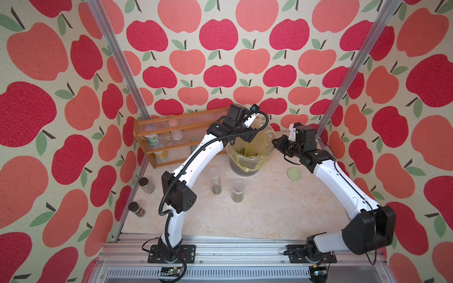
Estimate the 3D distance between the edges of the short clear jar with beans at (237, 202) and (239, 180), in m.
0.132
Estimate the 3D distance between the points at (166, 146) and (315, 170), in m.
0.761
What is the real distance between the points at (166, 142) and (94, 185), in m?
0.379
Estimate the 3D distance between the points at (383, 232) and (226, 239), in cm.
59.2
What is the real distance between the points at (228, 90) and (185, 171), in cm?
67.7
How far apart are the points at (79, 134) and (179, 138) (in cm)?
43.6
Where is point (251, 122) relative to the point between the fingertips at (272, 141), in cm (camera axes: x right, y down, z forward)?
-11.9, -7.2, -12.2
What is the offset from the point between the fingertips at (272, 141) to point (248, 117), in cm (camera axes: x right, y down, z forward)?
-13.3, -9.2, -13.9
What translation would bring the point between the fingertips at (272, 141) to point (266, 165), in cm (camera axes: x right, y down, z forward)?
2.3, 13.7, 22.8
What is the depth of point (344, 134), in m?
1.001
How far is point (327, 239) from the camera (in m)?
0.586
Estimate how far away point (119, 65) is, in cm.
87.6
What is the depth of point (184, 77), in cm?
97.5
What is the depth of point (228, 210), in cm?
88.3
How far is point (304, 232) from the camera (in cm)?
81.4
